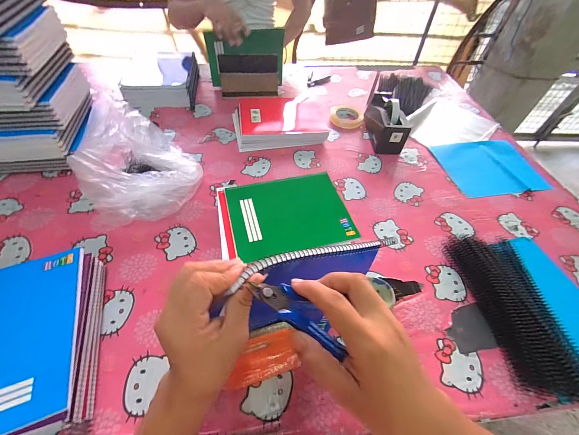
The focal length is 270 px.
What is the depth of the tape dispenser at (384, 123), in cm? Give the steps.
Edges: (375, 92), (398, 154)
Actual span ~ 19.7 cm
Span in pixels = sqrt((398 - 375)**2 + (154 - 92)**2) = 66 px
Depth = focal length * actual span / span in pixels = 270 * 19.7 / 66 = 80.6 cm
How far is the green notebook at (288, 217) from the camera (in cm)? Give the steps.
Edges: (220, 240), (352, 219)
Actual span ~ 28.8 cm
Span in pixels = sqrt((352 - 220)**2 + (240 - 219)**2) = 134 px
Depth = focal length * actual span / span in pixels = 270 * 28.8 / 134 = 58.0 cm
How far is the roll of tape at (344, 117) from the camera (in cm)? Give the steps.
Edges: (329, 117), (363, 117)
Actual span ~ 11.3 cm
Span in pixels = 363 - 329 = 34 px
Depth = focal length * actual span / span in pixels = 270 * 11.3 / 34 = 89.7 cm
